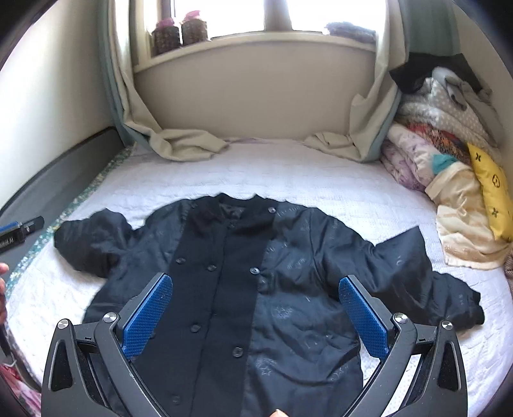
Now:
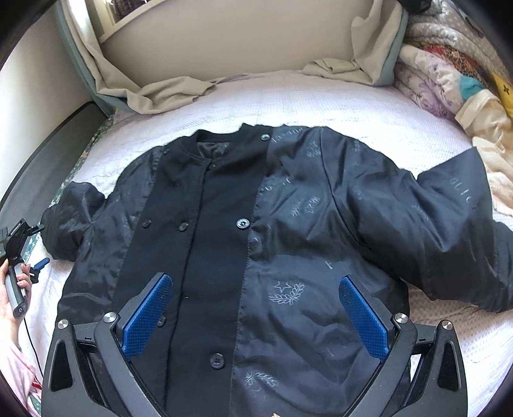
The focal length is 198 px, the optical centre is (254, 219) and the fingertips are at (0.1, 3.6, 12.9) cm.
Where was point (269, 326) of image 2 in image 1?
[272, 331]
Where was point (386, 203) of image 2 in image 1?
[345, 264]
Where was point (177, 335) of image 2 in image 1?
[208, 337]
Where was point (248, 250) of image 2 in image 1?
[258, 288]
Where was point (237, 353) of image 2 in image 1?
[251, 347]
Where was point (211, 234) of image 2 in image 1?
[232, 275]
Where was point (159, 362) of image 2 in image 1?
[193, 355]
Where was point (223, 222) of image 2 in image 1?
[241, 268]
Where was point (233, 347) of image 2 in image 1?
[249, 343]
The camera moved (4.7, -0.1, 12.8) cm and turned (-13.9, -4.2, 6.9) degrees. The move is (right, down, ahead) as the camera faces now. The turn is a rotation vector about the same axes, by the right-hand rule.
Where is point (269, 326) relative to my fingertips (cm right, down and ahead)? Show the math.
Match in image 1: (272, 331)
Lens distortion: too large to triangulate
Estimated depth ≈ 15.1 cm
Right of the camera ≈ 1.3 cm
Down from the camera ≈ 9.2 cm
Offset = (right, down, depth) - fingertips = (1.3, 9.2, 15.1) - (0.1, 3.6, 12.9) = (1.2, 5.6, 2.2) cm
Between the fingers? no
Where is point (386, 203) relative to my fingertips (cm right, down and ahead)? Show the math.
Match in image 1: (345, 264)
Lens distortion: too large to triangulate
Estimated depth ≈ 15.0 cm
Right of the camera ≈ 12.0 cm
Down from the camera ≈ -1.5 cm
Offset = (right, down, depth) - fingertips = (12.0, -1.5, 15.0) - (0.1, 3.6, 12.9) = (11.9, -5.1, 2.1) cm
Between the fingers? no
